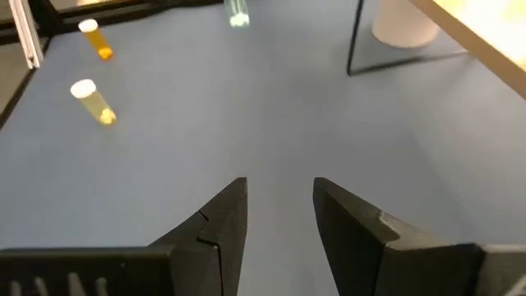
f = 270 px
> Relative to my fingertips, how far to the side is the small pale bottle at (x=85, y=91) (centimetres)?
22.5 centimetres left
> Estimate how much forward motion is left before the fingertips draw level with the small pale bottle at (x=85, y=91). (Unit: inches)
9.0 inches
